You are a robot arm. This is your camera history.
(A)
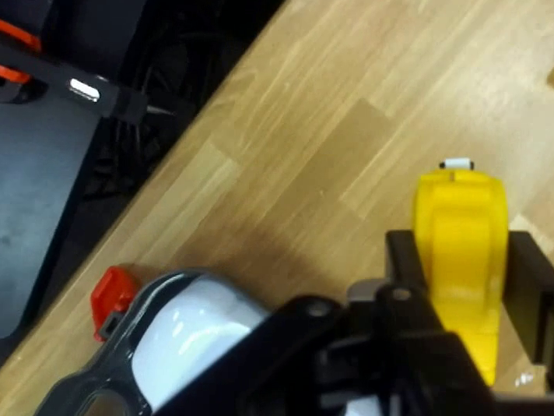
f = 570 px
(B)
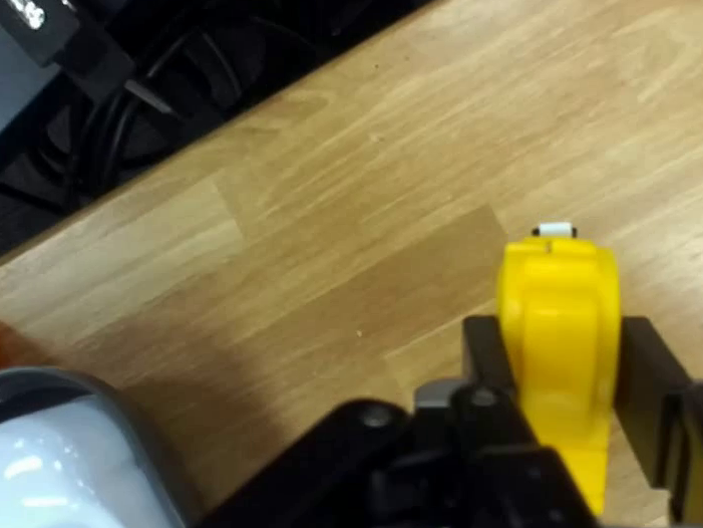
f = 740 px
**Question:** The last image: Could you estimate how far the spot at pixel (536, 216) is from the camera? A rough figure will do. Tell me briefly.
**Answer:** 22 cm.

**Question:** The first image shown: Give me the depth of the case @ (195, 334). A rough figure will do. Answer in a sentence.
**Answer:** Its depth is about 29 cm.

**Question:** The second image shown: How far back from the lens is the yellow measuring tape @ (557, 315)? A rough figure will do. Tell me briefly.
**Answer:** Roughly 16 cm.

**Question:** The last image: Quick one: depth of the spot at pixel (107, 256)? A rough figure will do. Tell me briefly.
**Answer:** 25 cm, roughly.

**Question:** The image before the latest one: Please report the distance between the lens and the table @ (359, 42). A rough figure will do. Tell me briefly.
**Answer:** Looks like 31 cm.

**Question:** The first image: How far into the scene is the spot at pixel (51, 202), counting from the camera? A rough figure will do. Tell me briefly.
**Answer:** About 35 cm.

